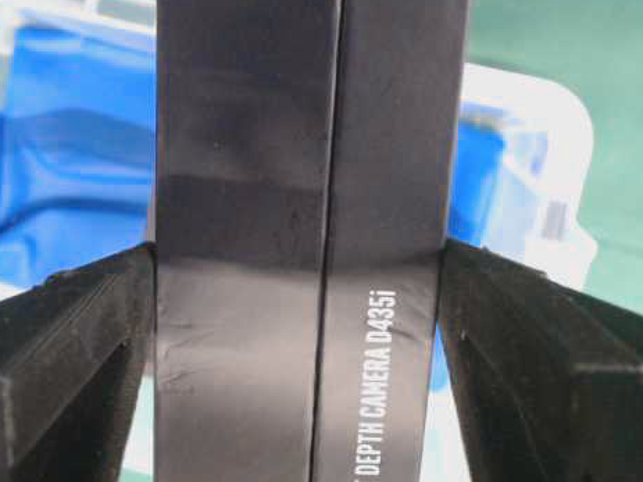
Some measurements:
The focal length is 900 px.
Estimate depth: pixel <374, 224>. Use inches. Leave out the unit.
5.6
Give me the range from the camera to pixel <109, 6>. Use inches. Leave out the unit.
13.4
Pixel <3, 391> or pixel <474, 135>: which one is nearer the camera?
pixel <3, 391>
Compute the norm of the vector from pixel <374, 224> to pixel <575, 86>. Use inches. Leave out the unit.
15.0
